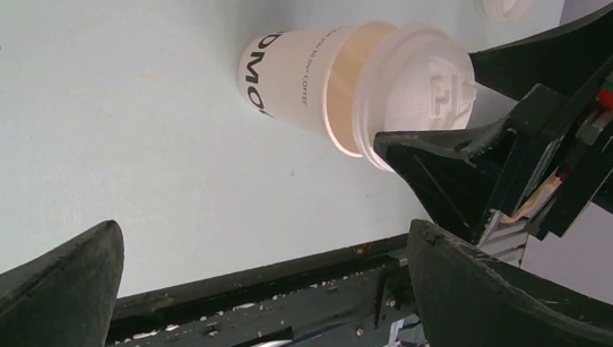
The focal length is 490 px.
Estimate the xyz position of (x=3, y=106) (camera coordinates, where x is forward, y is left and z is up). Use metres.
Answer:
(0.270, 0.177, 0.039)

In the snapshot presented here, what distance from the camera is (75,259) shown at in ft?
0.353

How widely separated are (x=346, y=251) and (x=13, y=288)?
0.466 m

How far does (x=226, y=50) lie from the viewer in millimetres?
365

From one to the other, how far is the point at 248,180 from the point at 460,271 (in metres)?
0.314

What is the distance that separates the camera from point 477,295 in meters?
0.102

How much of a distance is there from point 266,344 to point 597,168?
367 millimetres

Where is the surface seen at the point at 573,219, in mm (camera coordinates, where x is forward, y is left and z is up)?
(214, -113, -20)

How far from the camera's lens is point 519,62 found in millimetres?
277

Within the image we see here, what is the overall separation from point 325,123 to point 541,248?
0.702m

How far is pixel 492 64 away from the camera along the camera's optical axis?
11.45 inches

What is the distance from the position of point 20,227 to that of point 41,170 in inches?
1.54

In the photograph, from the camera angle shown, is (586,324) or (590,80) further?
(590,80)

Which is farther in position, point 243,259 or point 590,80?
point 243,259

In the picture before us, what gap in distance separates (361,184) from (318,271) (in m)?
0.102

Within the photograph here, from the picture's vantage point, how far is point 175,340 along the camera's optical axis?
39.9 centimetres

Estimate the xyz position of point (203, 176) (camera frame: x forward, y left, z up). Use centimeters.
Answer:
(37.9, 8.2, -0.3)

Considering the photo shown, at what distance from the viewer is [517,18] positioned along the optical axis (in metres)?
0.606

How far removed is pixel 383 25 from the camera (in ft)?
0.976

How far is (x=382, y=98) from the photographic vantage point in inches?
10.90

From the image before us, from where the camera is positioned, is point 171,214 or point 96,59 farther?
point 171,214

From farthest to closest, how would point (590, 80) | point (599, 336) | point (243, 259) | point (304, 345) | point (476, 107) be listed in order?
1. point (476, 107)
2. point (304, 345)
3. point (243, 259)
4. point (590, 80)
5. point (599, 336)

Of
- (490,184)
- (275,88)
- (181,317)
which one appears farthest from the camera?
(181,317)
